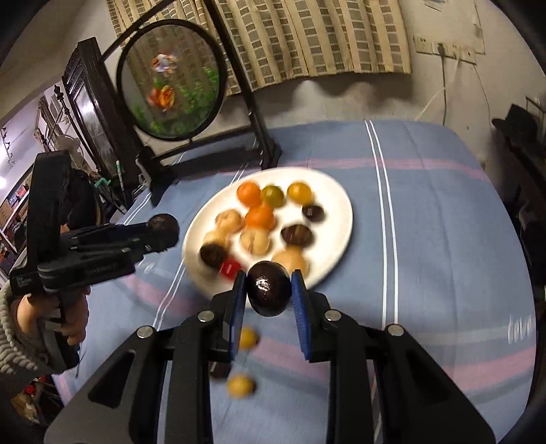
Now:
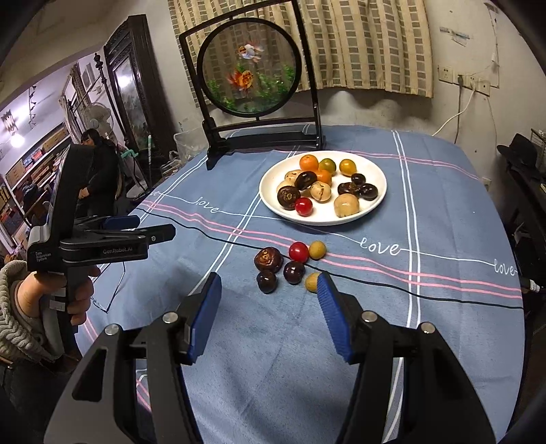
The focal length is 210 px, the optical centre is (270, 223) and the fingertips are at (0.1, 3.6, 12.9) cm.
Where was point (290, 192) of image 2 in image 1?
[213, 251]
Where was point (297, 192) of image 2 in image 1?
[221, 250]
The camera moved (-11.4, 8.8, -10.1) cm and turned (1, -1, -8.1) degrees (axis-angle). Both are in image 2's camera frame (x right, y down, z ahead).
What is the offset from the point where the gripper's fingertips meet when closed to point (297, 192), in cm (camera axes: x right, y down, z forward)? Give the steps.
Same point in image 1: (221, 250)
Lens distortion: small
Corrected for the turn = (221, 250) rotated by (-1, 1, 8.1) degrees = (221, 247)
Disparity in x = 221 − 297 = -76 px
Pixels from centre = 221 − 270 = -49 px
Depth = (focal length × move right − pixels from centre × move ahead) ÷ disparity = (210 × (-11.4) − (-49) × (-10.1)) ÷ (-76) = (-2394 − 494.9) ÷ (-76) = -2888.9 ÷ (-76) = 38.0 cm
Right of the camera = (x − centre x) × depth ÷ focal length = (297 − 270) × 38.0 ÷ 210 = 4.9 cm
Down from the camera = (y − centre y) × depth ÷ focal length = (192 − 223) × 38.0 ÷ 210 = -5.6 cm
Offset = (right, down, depth) − fingertips = (4.9, -5.6, 38.0) − (0.1, 3.6, 12.9) = (4.8, -9.2, 25.1) cm
If I closed now, would that point be between the fingertips? no
